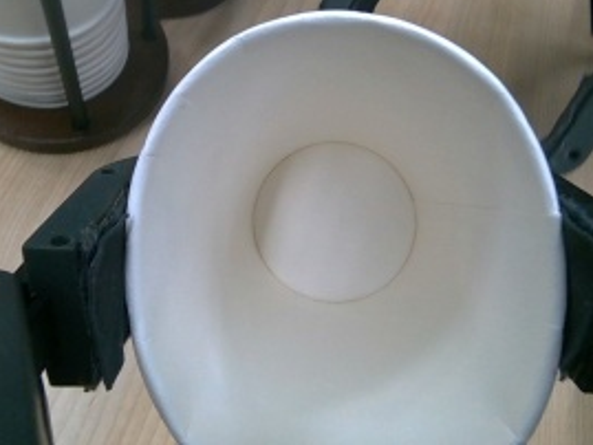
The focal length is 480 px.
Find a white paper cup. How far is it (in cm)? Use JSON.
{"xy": [342, 236], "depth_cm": 13.8}
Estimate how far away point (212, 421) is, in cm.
8.0
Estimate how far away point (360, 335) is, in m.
0.11
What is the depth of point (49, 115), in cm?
22.4
